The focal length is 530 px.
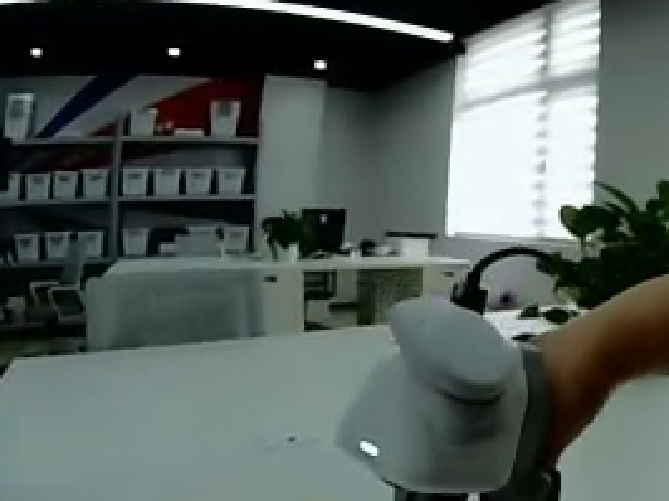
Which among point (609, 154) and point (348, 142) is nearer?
point (609, 154)

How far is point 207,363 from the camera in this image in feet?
3.255

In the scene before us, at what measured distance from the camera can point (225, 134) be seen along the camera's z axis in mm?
4778

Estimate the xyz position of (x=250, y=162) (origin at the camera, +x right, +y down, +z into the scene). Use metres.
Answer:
(-0.813, -0.803, 4.881)

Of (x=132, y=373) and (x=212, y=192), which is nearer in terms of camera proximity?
(x=132, y=373)

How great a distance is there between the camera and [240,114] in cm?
492.1

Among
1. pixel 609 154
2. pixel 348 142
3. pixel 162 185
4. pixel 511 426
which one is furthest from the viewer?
pixel 348 142

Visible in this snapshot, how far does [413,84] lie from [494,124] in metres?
1.309

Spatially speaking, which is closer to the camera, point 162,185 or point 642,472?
point 642,472

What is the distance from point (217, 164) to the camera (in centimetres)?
476.6

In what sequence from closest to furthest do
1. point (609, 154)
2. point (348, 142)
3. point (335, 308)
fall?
point (609, 154) < point (335, 308) < point (348, 142)

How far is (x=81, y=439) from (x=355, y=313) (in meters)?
2.796

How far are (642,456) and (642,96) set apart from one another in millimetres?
2626

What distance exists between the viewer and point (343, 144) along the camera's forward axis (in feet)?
17.961

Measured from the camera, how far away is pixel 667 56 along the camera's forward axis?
2.325 meters

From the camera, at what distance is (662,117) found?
2362mm

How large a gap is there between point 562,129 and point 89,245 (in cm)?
367.1

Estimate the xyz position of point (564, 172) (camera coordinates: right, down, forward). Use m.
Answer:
(1.456, -0.528, 3.177)

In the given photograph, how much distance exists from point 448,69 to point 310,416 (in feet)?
13.874

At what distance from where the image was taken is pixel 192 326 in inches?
49.66

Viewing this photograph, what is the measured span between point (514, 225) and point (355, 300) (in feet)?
4.139

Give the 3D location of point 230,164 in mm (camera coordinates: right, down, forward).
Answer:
(-990, -773, 4808)

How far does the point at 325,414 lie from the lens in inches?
28.47
